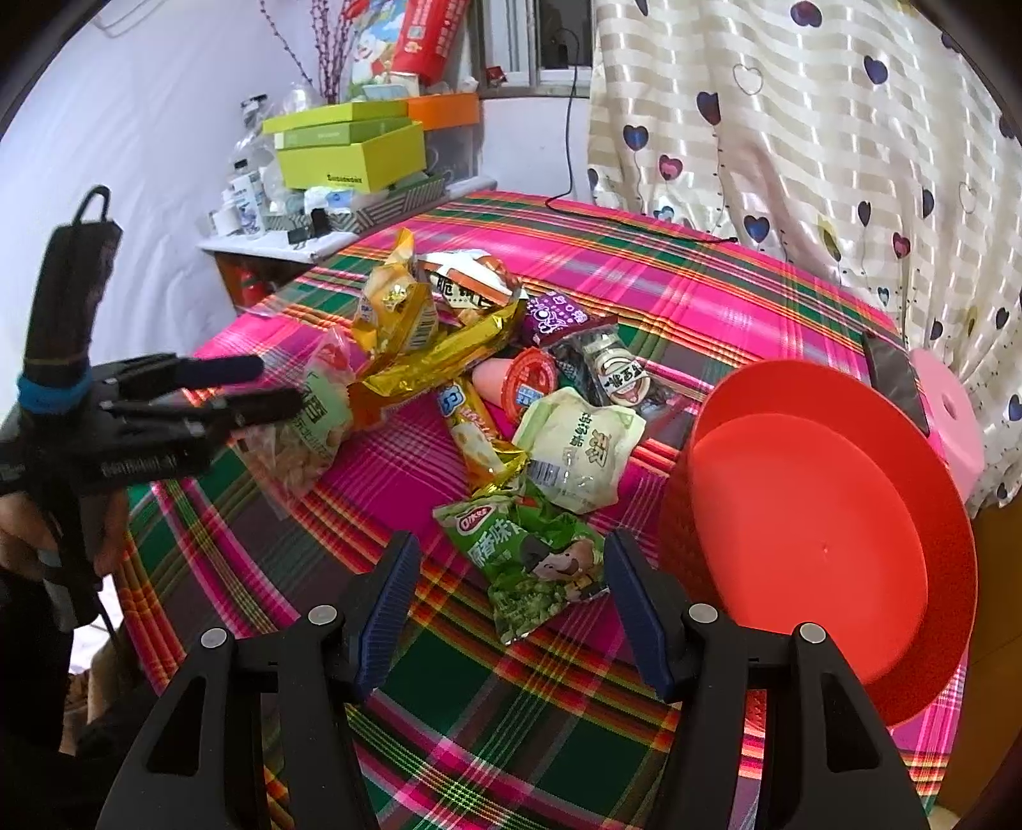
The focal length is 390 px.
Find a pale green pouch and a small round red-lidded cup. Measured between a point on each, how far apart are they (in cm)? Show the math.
Pale green pouch: pixel (576, 447), depth ≈ 20.4 cm
Small round red-lidded cup: pixel (530, 384), depth ≈ 22.6 cm
Gap in the image plane ≈ 4.2 cm
Depth gap = 22.6 − 20.4 = 2.2 cm
Straight-line distance = √(gap in the image plane² + depth gap²) = √(4.2² + 2.2²) = 4.7 cm
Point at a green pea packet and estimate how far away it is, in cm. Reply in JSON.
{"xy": [536, 567], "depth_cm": 15.0}
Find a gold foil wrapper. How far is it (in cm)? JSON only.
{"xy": [442, 359], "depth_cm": 22.8}
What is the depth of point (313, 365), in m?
0.209
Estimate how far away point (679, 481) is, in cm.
15.6
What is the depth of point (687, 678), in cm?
5.9
